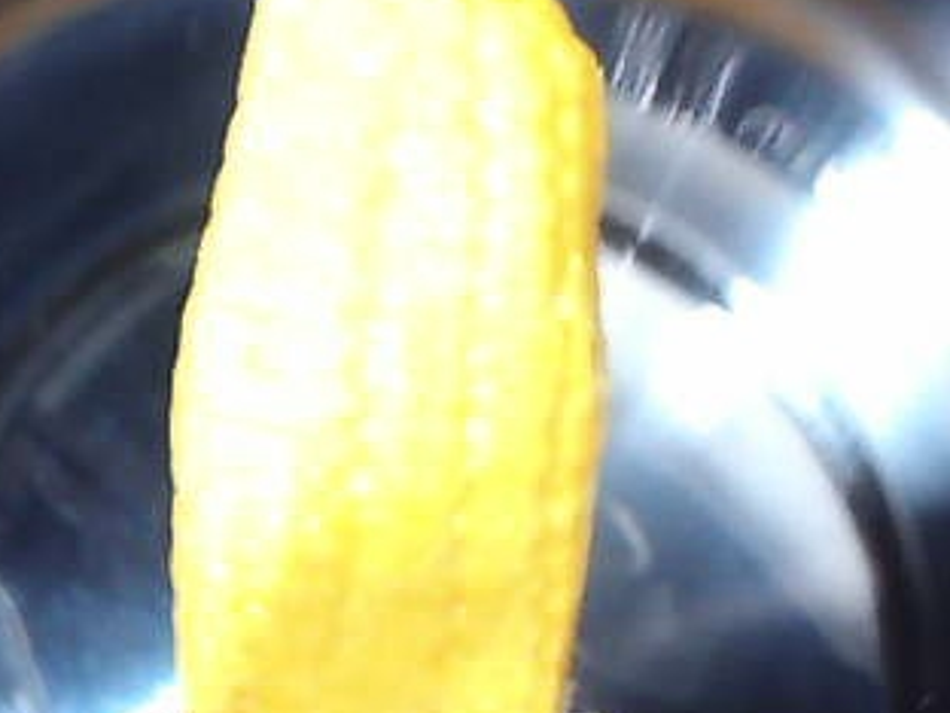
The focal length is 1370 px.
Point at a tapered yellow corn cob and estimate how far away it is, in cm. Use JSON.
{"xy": [385, 525], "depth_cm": 10.8}
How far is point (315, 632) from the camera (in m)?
0.110
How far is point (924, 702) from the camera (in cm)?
18.2
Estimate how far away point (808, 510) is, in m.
0.189
